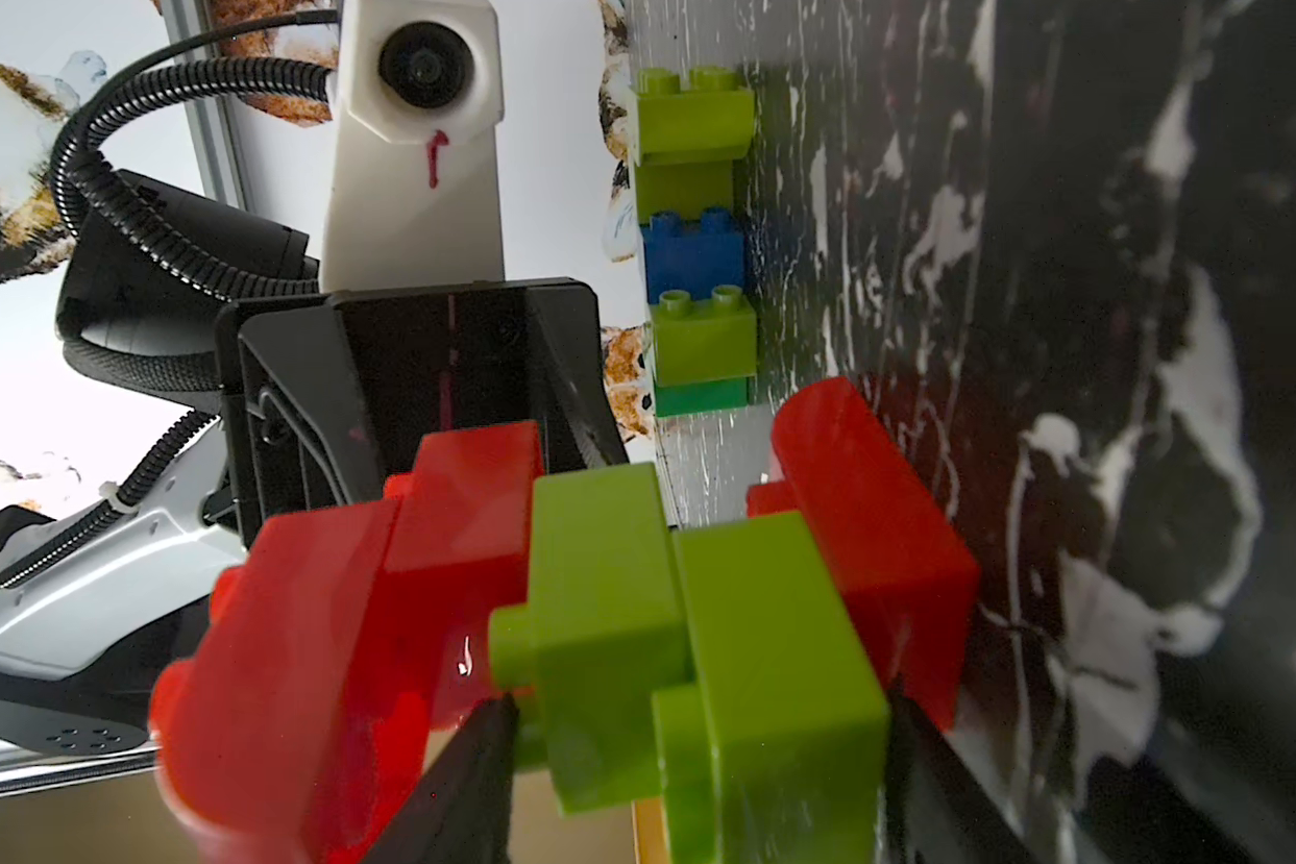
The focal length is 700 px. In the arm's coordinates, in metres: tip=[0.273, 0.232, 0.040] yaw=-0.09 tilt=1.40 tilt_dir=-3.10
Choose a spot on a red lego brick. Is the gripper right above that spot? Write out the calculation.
Red lego brick: at (894, 552)
Going straight down, the gripper lands at: (947, 692)
Gap right in the picture ≈ -0.006 m
Gap up in the picture ≈ 0.023 m
Picture right, in the arm's axes = (cos(yaw), sin(yaw)) = (cos(-0.09), sin(-0.09)) = (0.996, -0.090)
Picture up, in the arm's axes = (-sin(yaw), cos(yaw)) = (0.090, 0.996)
Move = gap right × picture right + gap up × picture up = -0.006 × (0.996, -0.090) + 0.023 × (0.090, 0.996) = (-0.004, 0.023) m
New position = tip + move = (0.273, 0.232) + (-0.004, 0.023) = (0.269, 0.255) m
Length of the move = √((-0.004)² + 0.023²) = 0.023 m
Lined up (within 0.02 m)? 0.023 ≥ 0.02, so no
